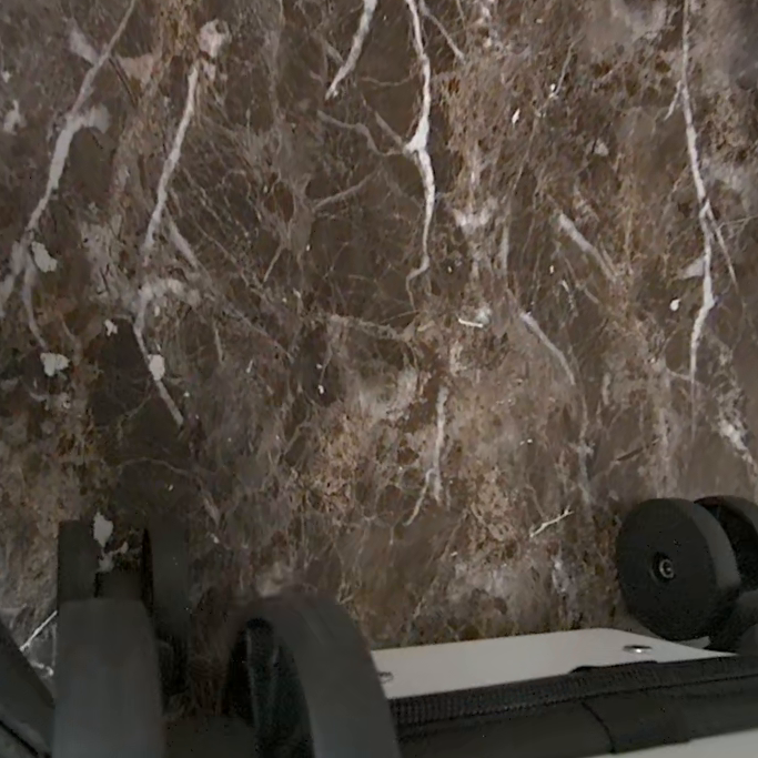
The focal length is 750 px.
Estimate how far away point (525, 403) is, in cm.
34.7
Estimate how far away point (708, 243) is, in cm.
39.0
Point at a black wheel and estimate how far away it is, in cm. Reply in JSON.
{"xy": [680, 582], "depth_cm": 30.9}
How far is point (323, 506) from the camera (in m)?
0.31
